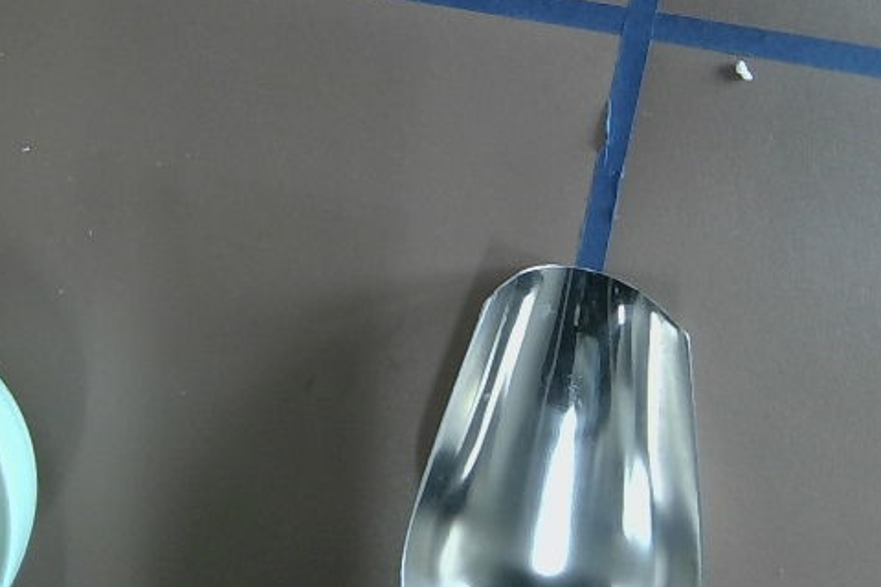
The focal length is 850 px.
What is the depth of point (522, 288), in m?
0.299
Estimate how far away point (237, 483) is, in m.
0.325
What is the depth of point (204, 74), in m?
0.316
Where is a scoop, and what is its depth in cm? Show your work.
Position in the image: (553, 527)
Endpoints: (432, 452), (694, 452)
Span in pixels = 694 − 432 = 262 px
Real span ≈ 9.1 cm
Depth = focal length × real span ÷ span in pixels = 850 × 9.1 ÷ 262 = 29.5 cm
